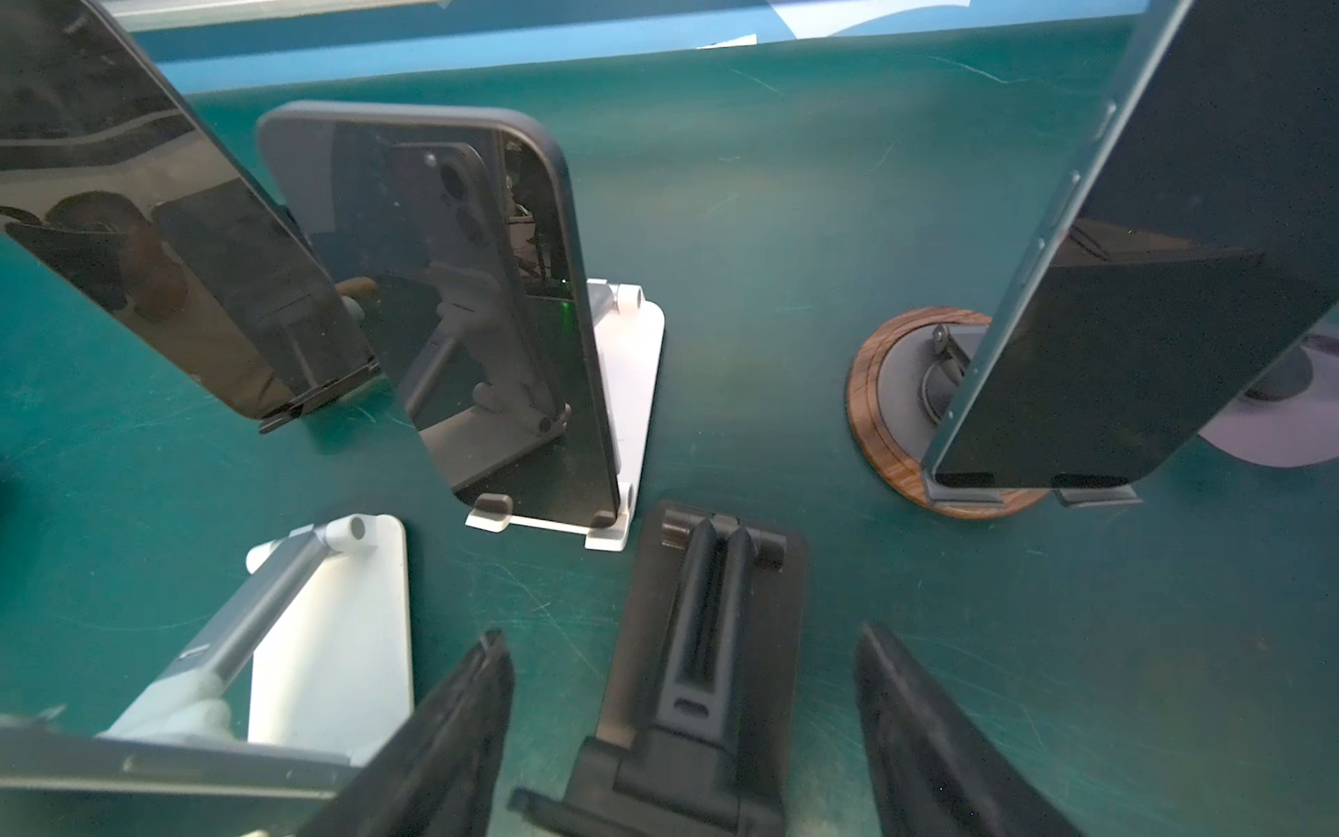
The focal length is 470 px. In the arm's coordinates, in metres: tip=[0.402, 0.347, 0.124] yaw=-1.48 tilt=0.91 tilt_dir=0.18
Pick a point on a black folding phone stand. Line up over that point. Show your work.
Black folding phone stand: pixel (681, 765)
Where the gripper would land: (685, 644)
Offset right in the image ≈ 0.000 m
Offset up in the image ≈ -0.022 m
Image right, in the arm's axes = (cos(yaw), sin(yaw)) = (cos(-1.48), sin(-1.48)) = (0.091, -0.996)
Image up, in the arm's axes = (-sin(yaw), cos(yaw)) = (0.996, 0.091)
Move = offset right · image right + offset up · image up = 0.000 · (0.091, -0.996) + (-0.022) · (0.996, 0.091) = (-0.022, -0.002) m
New position = tip + move = (0.402, 0.347) + (-0.022, -0.002) = (0.380, 0.345) m
Distance to move = √((-0.022)² + (-0.002)²) = 0.022 m
Lined up to begin with (within 0.02 m)? 0.022 ≥ 0.02, so no
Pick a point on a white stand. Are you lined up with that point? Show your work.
White stand: pixel (630, 321)
Where the gripper would land: (685, 644)
Offset right in the image ≈ -0.029 m
Offset up in the image ≈ 0.133 m
Image right, in the arm's axes = (cos(yaw), sin(yaw)) = (cos(-1.48), sin(-1.48)) = (0.091, -0.996)
Image up, in the arm's axes = (-sin(yaw), cos(yaw)) = (0.996, 0.091)
Move = offset right · image right + offset up · image up = -0.029 · (0.091, -0.996) + 0.133 · (0.996, 0.091) = (0.130, 0.041) m
New position = tip + move = (0.402, 0.347) + (0.130, 0.041) = (0.532, 0.388) m
Distance to move = √(0.130² + 0.041²) = 0.136 m
Lined up (within 0.02 m)? 0.136 ≥ 0.02, so no
